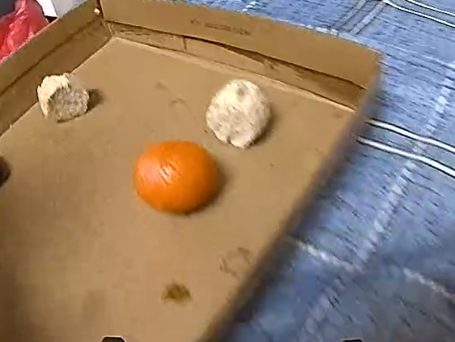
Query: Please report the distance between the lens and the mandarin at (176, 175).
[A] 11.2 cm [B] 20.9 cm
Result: B
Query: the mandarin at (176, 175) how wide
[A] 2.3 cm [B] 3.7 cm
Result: B
